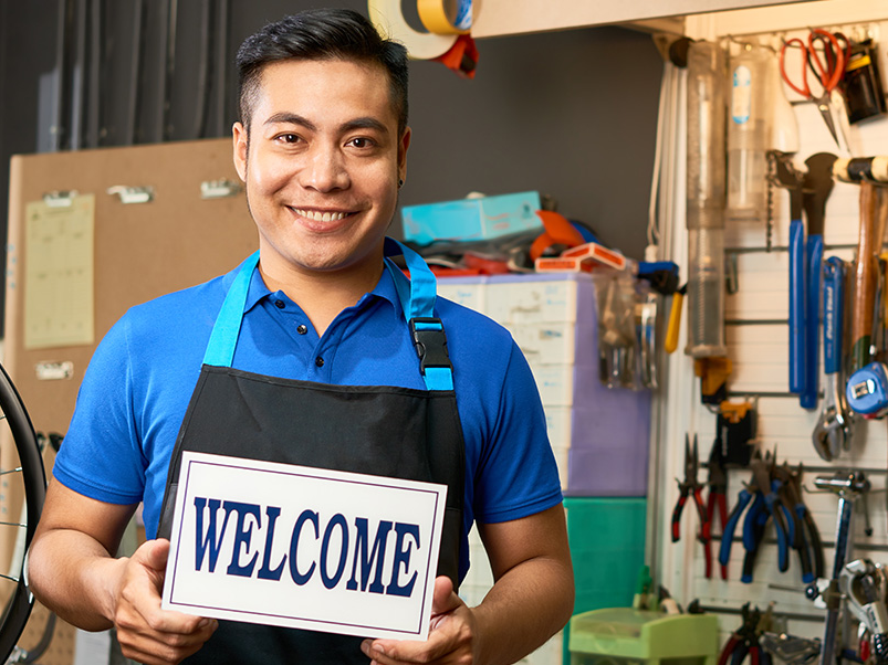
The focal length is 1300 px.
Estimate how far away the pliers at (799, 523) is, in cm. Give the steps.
Opposite edges: (784, 463), (815, 580)
True size parallel to the image plane ≈ 36.7 cm
Size in the image = sqrt((815 - 784)^2 + (580 - 463)^2) = 121 px
Depth = focal length * true size / size in the image = 1300 * 36.7 / 121 = 394.3 cm
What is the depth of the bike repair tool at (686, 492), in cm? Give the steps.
Opposite edges: (695, 435), (672, 542)
True size parallel to the image plane ≈ 34.8 cm
Size in the image = sqrt((695 - 672)^2 + (542 - 435)^2) = 109 px
Depth = focal length * true size / size in the image = 1300 * 34.8 / 109 = 415.0 cm
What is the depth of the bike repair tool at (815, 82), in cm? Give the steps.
Opposite edges: (843, 35), (838, 148)
True size parallel to the image plane ≈ 35.0 cm
Size in the image = sqrt((843 - 838)^2 + (148 - 35)^2) = 113 px
Depth = focal length * true size / size in the image = 1300 * 35.0 / 113 = 402.7 cm
